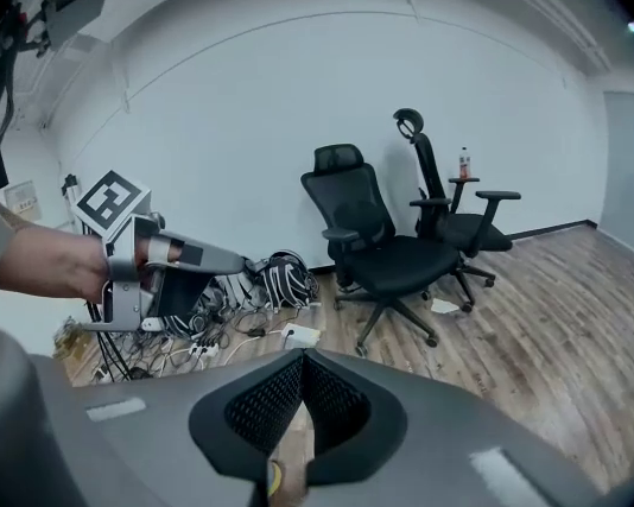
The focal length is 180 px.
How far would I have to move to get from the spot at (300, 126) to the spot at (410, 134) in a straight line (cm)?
73.3
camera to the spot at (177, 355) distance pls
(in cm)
99.7
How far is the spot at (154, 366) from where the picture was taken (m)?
0.903
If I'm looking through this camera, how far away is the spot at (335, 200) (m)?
1.115
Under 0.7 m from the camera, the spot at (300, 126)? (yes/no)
No
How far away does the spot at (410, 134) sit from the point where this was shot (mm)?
924
